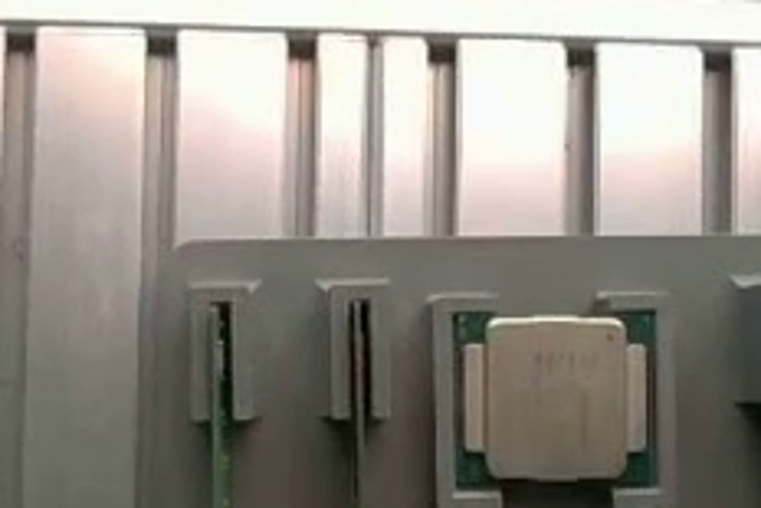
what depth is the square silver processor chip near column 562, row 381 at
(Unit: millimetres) 344 millimetres.
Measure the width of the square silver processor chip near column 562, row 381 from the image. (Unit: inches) 1.5 inches.
